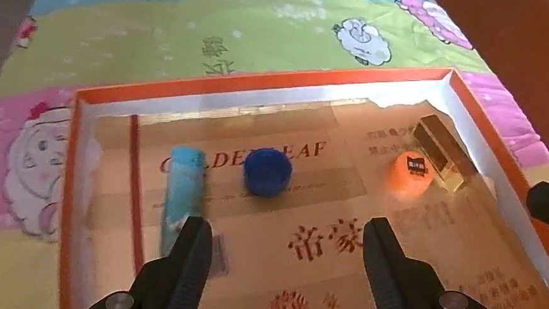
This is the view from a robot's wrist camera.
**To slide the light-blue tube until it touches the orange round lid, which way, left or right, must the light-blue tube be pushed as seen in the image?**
Right

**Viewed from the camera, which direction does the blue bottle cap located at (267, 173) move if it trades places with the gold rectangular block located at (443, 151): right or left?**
Right

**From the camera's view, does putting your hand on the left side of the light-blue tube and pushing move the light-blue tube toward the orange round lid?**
Yes

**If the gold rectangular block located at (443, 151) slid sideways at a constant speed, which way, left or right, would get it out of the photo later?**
Left

